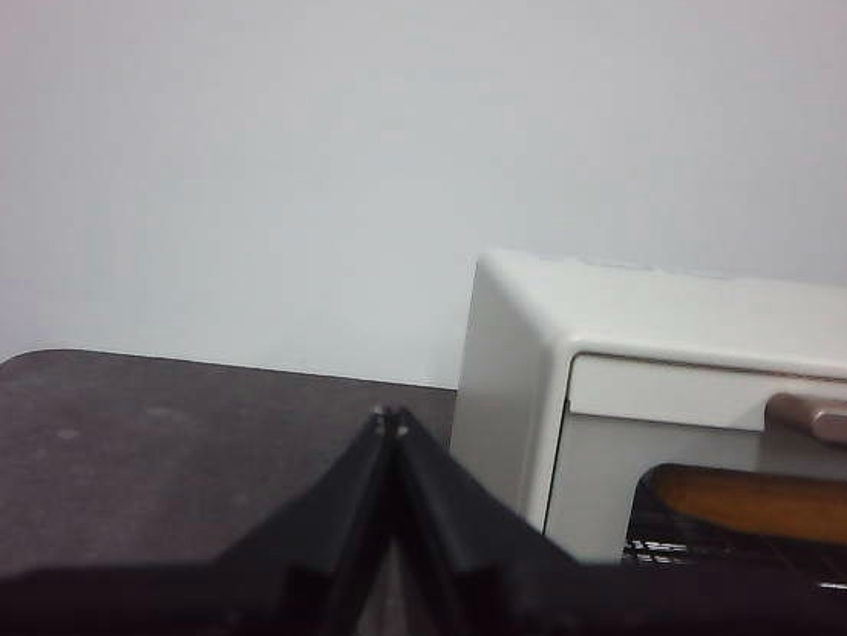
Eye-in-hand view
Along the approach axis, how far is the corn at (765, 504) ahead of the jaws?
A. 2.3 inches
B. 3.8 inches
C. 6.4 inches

C.

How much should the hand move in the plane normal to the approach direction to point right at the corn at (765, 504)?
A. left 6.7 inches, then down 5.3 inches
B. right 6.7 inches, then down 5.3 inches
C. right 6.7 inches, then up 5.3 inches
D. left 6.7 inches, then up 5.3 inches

B.

